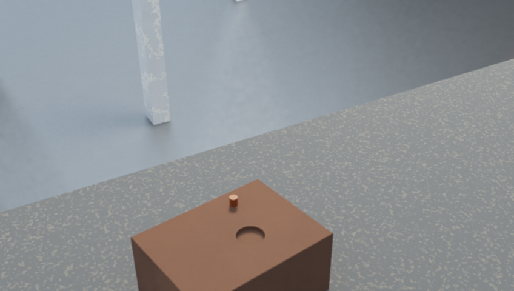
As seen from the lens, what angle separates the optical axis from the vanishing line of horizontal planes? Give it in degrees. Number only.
32
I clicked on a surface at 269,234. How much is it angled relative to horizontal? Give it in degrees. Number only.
0
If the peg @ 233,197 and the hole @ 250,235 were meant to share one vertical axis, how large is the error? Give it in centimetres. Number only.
4.4
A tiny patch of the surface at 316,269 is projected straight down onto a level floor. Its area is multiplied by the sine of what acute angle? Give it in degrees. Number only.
0
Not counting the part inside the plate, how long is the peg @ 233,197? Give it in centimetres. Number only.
0.9
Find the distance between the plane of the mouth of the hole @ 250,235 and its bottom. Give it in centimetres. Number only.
0.4
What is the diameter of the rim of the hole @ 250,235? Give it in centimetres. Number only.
2.4
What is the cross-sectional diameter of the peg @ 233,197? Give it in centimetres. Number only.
0.7
